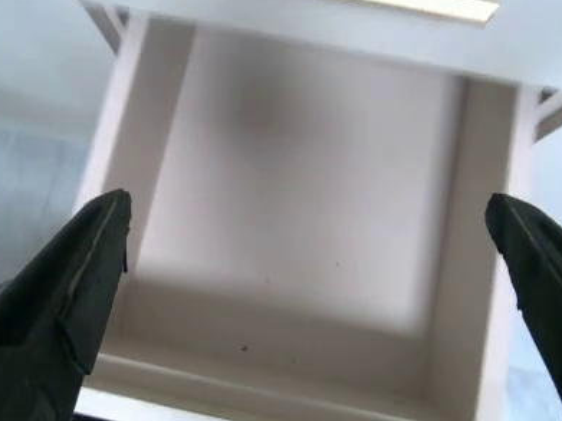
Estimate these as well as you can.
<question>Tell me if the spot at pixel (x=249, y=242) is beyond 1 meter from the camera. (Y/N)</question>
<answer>N</answer>
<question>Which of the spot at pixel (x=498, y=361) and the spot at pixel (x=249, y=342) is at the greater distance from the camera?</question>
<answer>spot at pixel (x=249, y=342)</answer>
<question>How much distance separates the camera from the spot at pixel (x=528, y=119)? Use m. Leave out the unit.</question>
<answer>0.375</answer>
